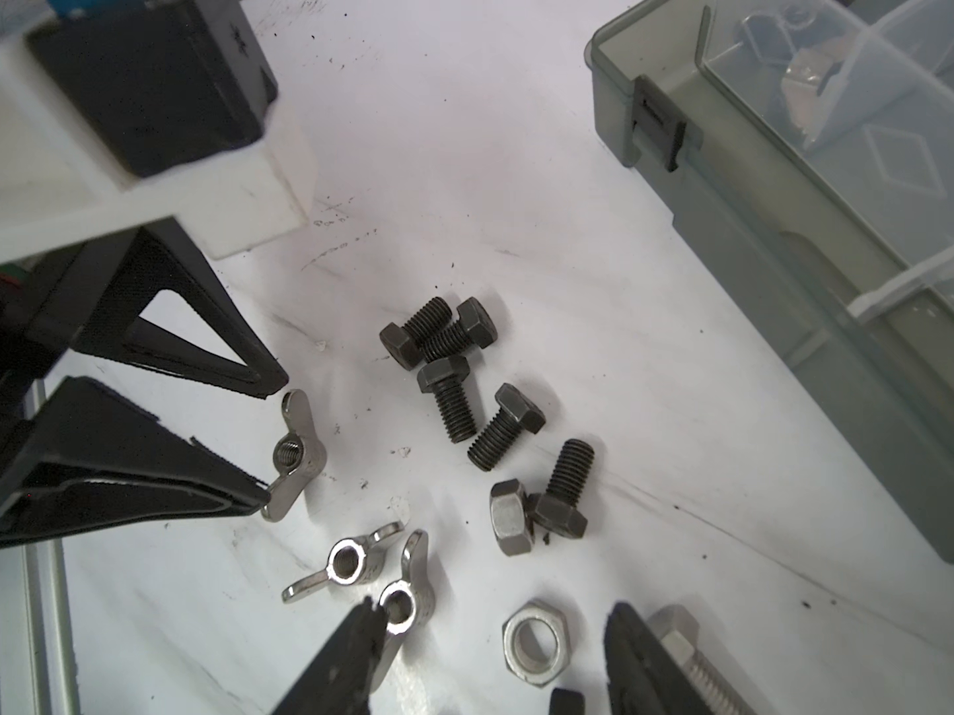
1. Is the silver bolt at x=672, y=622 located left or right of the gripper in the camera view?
Right.
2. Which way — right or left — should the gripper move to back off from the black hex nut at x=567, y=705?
Left.
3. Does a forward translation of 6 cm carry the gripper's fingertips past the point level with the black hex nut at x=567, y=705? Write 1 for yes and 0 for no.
1
